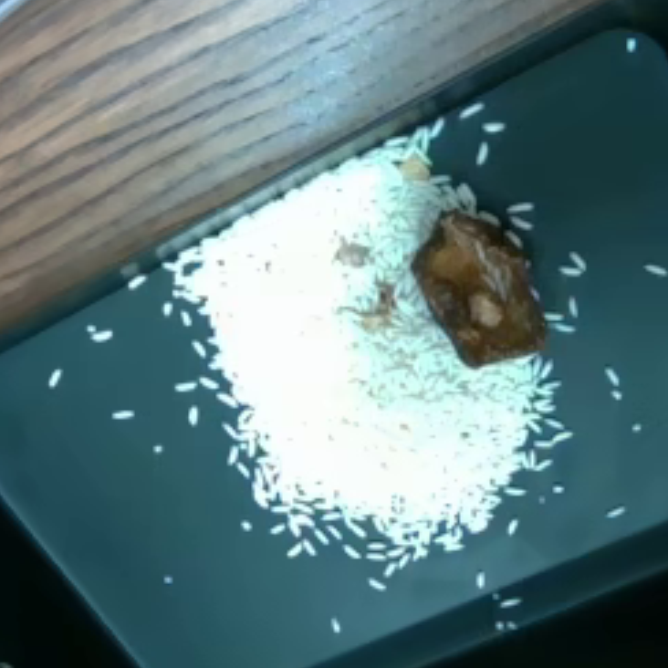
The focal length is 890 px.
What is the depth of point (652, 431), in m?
0.282
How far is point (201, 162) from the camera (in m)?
0.254
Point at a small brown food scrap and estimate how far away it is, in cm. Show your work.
Pixel: (472, 269)
Opposite edges: (454, 210), (497, 360)
Size in pixels = √((497 - 454)² + (360 - 210)²) = 156 px
Real size ≈ 4.3 cm
Depth = focal length · real size / size in pixels = 890 · 4.3 / 156 = 24.5 cm
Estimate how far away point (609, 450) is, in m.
0.284
